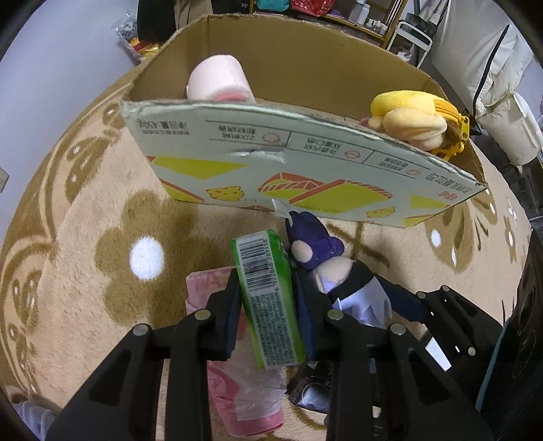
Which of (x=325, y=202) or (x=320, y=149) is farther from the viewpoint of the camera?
(x=325, y=202)

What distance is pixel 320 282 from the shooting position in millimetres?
115

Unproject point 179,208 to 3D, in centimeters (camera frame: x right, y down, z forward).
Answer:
(-7.5, -1.1, 16.6)

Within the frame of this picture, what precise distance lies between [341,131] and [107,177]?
212 mm

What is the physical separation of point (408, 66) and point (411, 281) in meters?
0.226

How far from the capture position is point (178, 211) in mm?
165

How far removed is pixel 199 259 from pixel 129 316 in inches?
3.00

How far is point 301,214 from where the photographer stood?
0.480 ft

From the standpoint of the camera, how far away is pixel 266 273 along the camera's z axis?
10.5 centimetres

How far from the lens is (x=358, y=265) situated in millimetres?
120

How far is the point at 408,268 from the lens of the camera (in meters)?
0.178

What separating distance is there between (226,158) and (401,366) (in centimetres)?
11.9

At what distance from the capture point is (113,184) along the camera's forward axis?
6.39 inches

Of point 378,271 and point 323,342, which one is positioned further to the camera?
point 378,271

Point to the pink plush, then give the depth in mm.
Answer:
[217, 81], 115 mm

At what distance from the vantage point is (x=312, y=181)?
122 mm

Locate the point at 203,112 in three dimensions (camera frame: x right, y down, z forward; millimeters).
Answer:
(-25, -43, 71)

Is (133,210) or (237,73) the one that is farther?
(133,210)
